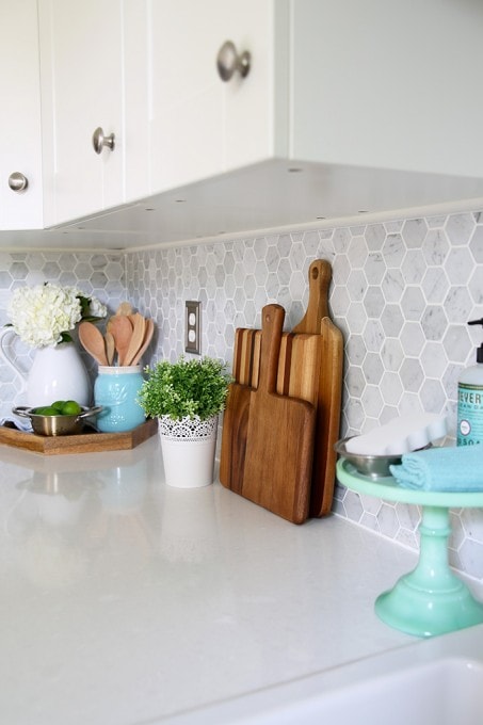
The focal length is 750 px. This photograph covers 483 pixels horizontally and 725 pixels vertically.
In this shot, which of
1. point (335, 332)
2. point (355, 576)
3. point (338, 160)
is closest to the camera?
point (338, 160)

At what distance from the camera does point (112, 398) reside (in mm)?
1925

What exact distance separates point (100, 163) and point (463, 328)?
1.91 ft

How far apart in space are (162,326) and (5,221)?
1.97 ft

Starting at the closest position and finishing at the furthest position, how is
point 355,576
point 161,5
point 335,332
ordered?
point 161,5 < point 355,576 < point 335,332

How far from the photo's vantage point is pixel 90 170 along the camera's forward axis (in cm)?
118

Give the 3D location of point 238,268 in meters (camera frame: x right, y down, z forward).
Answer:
(-0.01, -0.20, 1.62)

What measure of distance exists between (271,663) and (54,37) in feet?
3.65

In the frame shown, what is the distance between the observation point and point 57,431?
1841 millimetres

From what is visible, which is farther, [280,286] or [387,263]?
[280,286]

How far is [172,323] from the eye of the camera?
198cm

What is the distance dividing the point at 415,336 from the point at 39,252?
1.31 metres

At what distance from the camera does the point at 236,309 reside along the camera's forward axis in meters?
1.64

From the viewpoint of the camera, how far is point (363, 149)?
2.39 ft

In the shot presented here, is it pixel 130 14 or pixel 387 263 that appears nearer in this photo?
pixel 130 14

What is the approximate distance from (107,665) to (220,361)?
851 mm

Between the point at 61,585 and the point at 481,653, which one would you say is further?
the point at 61,585

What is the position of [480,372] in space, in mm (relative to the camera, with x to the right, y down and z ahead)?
(296, 13, 933)

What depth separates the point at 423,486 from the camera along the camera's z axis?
32.8 inches

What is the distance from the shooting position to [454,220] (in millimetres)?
1036

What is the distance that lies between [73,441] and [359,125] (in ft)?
4.21

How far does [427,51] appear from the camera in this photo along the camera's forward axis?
759 millimetres

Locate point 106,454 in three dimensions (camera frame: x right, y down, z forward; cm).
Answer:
(-32, 22, 180)
